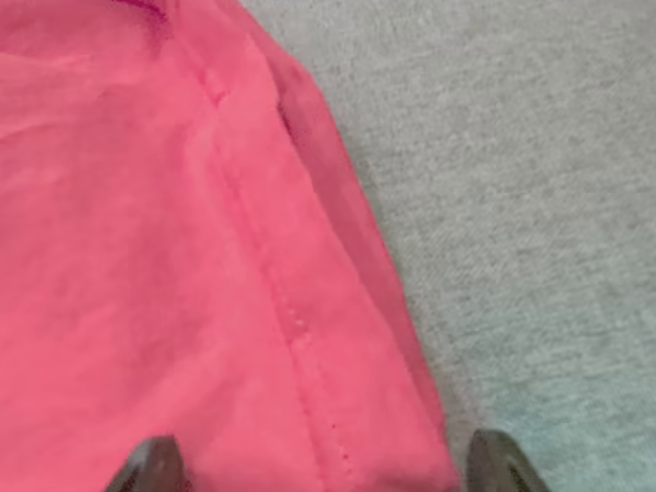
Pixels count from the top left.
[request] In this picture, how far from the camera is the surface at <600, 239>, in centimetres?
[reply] 12.2 cm
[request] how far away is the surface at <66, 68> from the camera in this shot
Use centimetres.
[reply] 16.3 cm
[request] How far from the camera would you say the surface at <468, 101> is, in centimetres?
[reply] 15.5 cm
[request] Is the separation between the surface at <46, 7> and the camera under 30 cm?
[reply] yes
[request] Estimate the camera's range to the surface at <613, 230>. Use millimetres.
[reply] 123 mm
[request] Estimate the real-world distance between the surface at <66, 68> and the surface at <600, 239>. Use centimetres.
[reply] 11.6 cm
